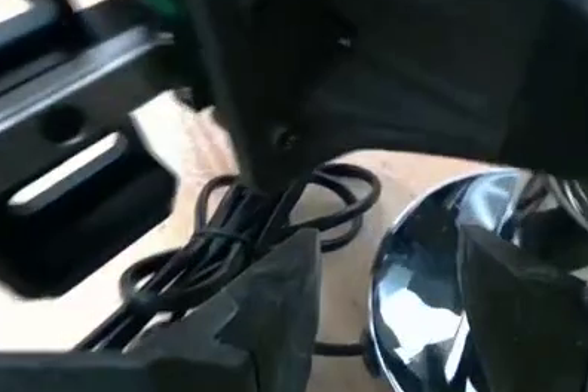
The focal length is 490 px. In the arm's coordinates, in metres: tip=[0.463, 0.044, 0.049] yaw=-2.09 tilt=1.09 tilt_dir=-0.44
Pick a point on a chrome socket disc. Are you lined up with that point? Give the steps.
Chrome socket disc: pixel (415, 300)
Going straight down, the gripper lands at: (393, 257)
Offset right in the picture ≈ 0.004 m
Offset up in the picture ≈ 0.015 m, after correcting for the viewing angle (in raw pixels, the point is below the landing spot)
Picture right, in the arm's axes = (cos(yaw), sin(yaw)) = (cos(-2.09), sin(-2.09)) = (-0.496, -0.868)
Picture up, in the arm's axes = (-sin(yaw), cos(yaw)) = (0.868, -0.496)
Move = offset right × picture right + offset up × picture up = 0.004 × (-0.496, -0.868) + 0.015 × (0.868, -0.496) = (0.011, -0.011) m
New position = tip + move = (0.463, 0.044) + (0.011, -0.011) = (0.474, 0.033) m
Length of the move = √(0.011² + (-0.011)²) = 0.016 m
Lined up (within 0.02 m)? 0.016 < 0.02, so yes
